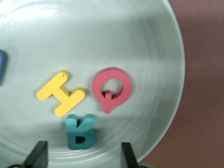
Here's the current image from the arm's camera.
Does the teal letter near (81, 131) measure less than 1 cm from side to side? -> no
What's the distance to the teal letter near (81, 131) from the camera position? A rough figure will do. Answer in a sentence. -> The distance from the camera to the teal letter near (81, 131) is 0.17 m.
